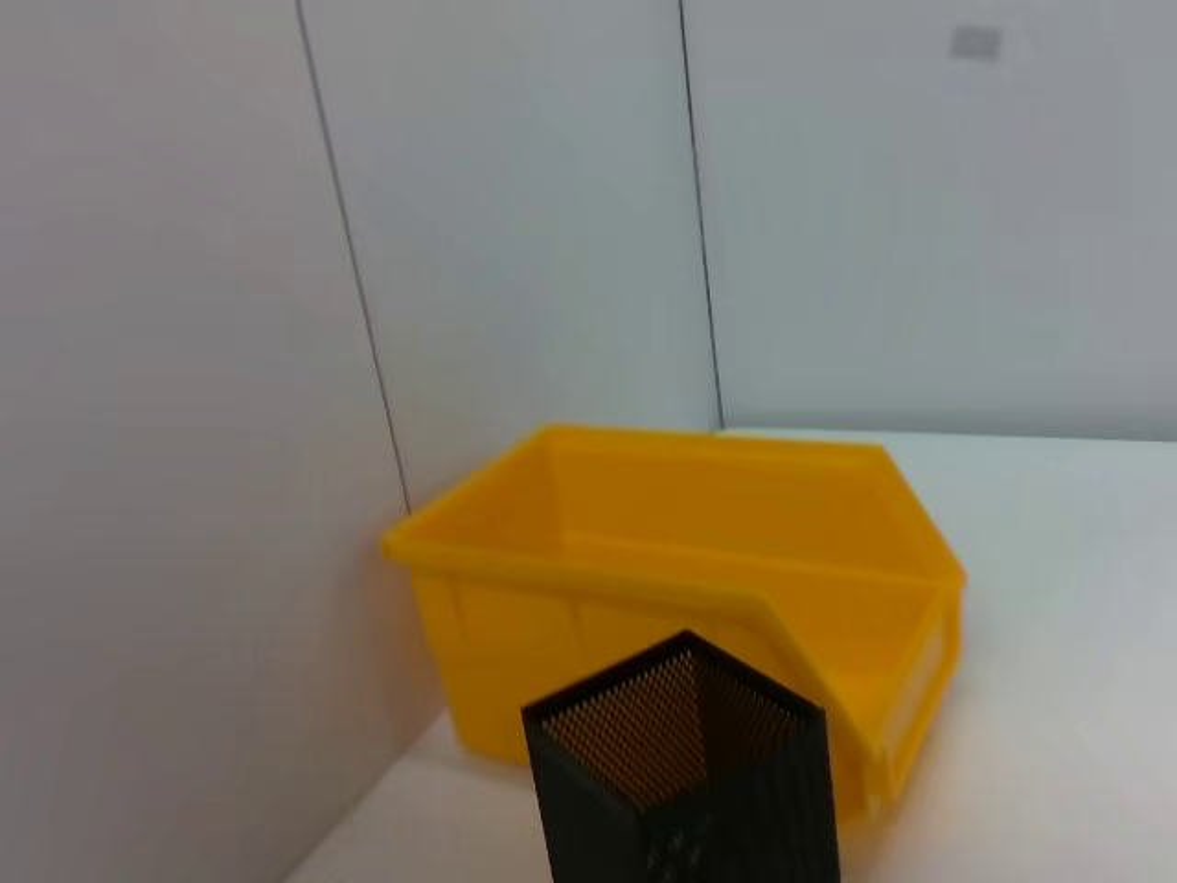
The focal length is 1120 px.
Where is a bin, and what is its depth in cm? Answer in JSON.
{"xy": [594, 543], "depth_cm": 58.9}
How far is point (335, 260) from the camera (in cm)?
48.6
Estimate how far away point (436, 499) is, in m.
0.516
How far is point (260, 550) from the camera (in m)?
0.453
